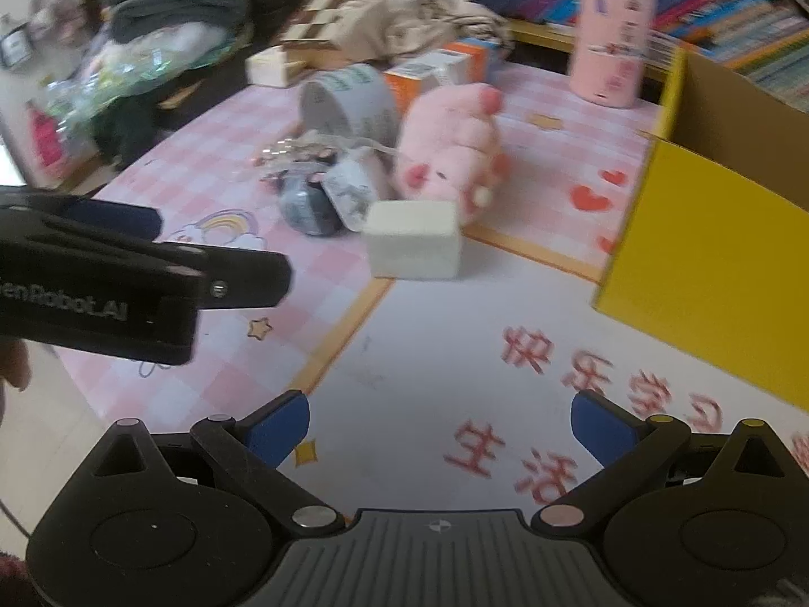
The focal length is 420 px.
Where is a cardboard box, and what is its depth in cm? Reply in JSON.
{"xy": [760, 252], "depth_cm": 15.0}
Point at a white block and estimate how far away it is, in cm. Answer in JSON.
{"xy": [412, 240], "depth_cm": 23.7}
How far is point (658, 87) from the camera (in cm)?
45.6
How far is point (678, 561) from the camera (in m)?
0.041
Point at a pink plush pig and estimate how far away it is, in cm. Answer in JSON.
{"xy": [449, 151], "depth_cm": 26.0}
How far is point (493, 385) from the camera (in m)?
0.216
